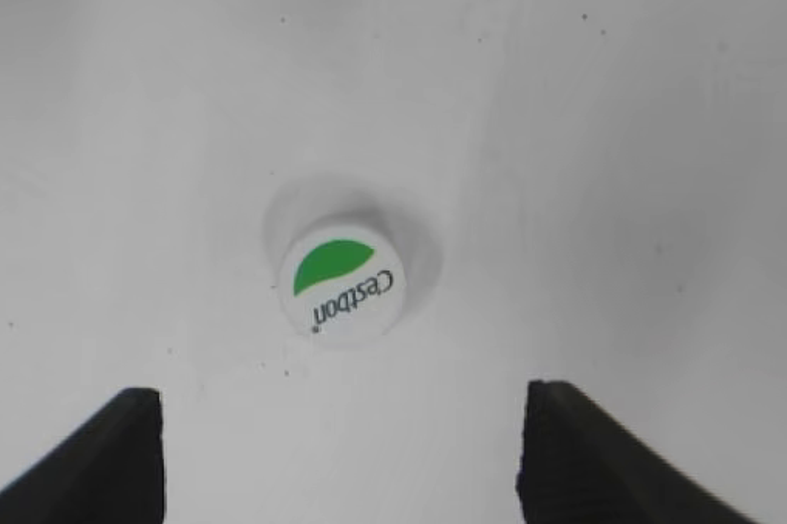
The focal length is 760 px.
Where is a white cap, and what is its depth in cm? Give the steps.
Location: (344, 283)
Endpoints: (282, 302), (402, 268)
Apparent span = sqrt((402 - 282)^2 + (302 - 268)^2) = 125 px
Actual span ≈ 2.9 cm
Depth = focal length * actual span / apparent span = 760 * 2.9 / 125 = 17.6 cm
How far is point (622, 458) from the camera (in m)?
0.09
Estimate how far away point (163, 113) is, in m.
0.17
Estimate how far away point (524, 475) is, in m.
0.12
